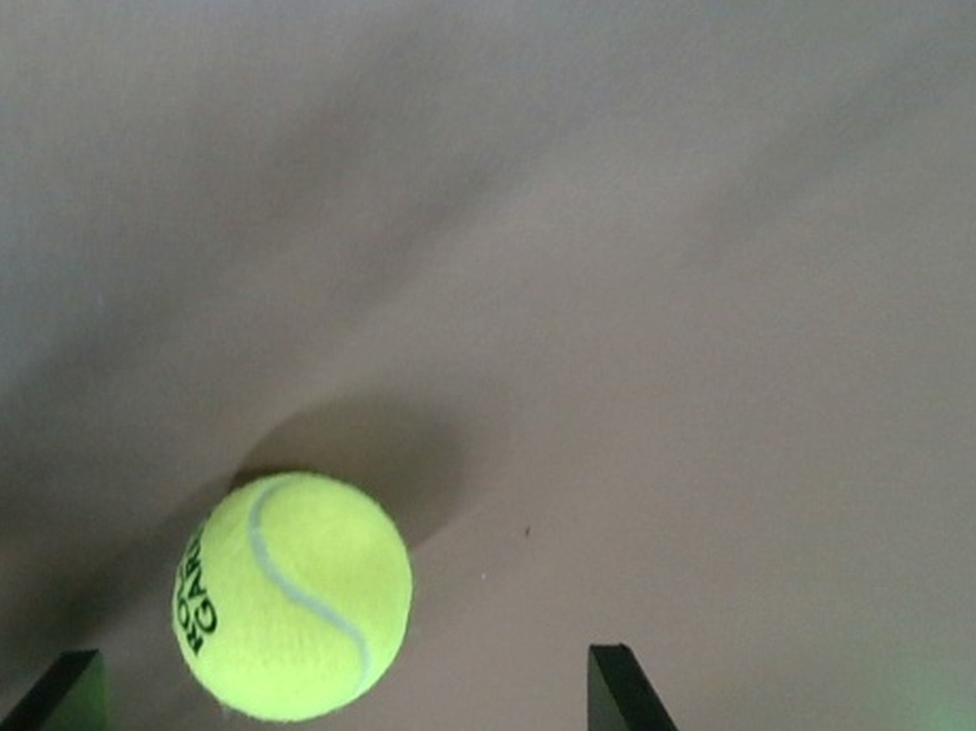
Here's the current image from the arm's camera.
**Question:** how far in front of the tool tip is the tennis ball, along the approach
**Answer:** Looks like 42 millimetres.

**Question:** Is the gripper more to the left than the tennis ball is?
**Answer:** no

